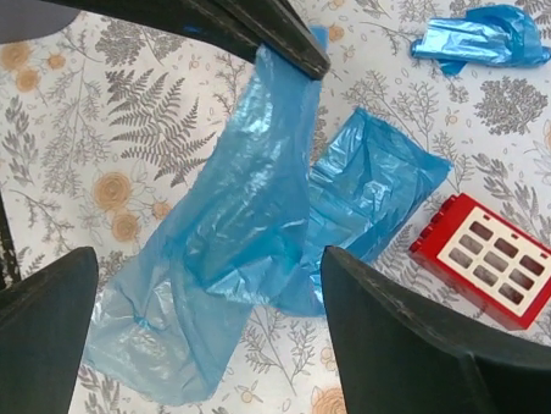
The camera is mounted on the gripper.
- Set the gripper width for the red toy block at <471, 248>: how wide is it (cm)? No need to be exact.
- 7 centimetres.
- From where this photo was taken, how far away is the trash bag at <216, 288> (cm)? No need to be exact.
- 15 centimetres.
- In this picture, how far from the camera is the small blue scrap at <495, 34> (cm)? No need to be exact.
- 43 centimetres.
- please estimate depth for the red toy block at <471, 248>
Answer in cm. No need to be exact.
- 38 centimetres.
